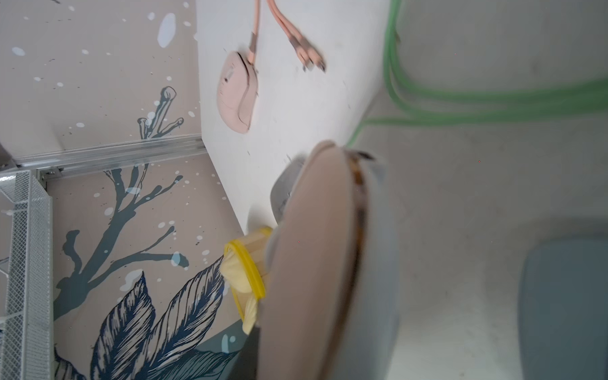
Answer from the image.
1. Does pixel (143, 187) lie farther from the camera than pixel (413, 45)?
yes
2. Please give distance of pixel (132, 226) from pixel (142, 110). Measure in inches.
10.1 inches
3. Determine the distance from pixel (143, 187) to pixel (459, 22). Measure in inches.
25.7 inches
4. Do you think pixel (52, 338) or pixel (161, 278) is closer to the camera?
pixel (52, 338)
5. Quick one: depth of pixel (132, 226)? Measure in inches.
19.6 inches
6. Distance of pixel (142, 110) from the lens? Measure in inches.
21.1 inches
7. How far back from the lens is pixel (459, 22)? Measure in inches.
4.3 inches
